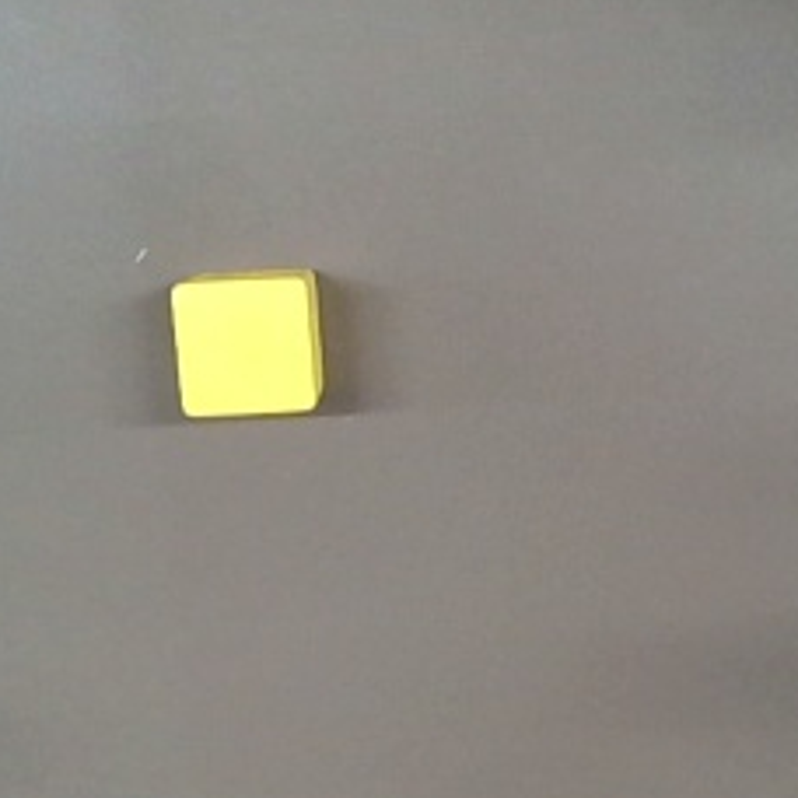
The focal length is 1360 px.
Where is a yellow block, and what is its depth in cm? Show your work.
Location: (246, 330)
Opposite edges: (178, 348), (321, 340)
Size in the image = sqrt((321 - 178)**2 + (348 - 340)**2) = 143 px
Real size ~ 5.2 cm
Distance = focal length * real size / size in the image = 1360 * 5.2 / 143 = 49.5 cm
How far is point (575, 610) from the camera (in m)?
0.576
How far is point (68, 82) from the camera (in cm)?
52.1
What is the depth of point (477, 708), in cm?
58.6
